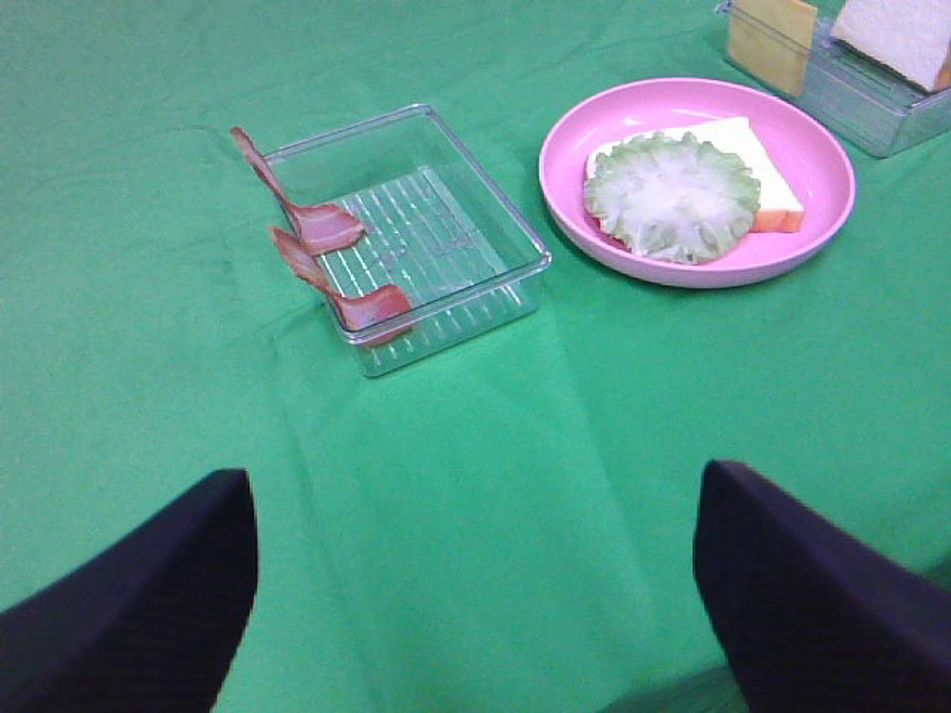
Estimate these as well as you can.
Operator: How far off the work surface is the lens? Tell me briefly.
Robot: The lens's height over the work surface is 14.0 inches.
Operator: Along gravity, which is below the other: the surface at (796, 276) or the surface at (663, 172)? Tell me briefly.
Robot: The one that's lower is the surface at (796, 276).
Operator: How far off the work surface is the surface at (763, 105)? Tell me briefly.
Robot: The surface at (763, 105) is 1.1 inches above the work surface.
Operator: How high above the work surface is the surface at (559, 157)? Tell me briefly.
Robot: Measured up from the work surface, the surface at (559, 157) is at 0.7 inches.
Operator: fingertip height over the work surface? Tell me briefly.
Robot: The tool tip's height over the work surface is 9.6 inches.
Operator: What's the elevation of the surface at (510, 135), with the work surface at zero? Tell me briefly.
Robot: The surface at (510, 135) is 0.0 inches above the work surface.
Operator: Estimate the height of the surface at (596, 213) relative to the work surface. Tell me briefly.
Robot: Relative to the work surface, the height of the surface at (596, 213) is 0.8 inches.
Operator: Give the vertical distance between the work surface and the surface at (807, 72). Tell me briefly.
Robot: Measured up from the work surface, the surface at (807, 72) is at 1.1 inches.
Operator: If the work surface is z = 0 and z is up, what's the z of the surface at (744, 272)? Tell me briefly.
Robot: The surface at (744, 272) is 0.9 inches above the work surface.
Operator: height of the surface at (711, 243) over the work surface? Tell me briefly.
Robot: The surface at (711, 243) is 0.7 inches above the work surface.
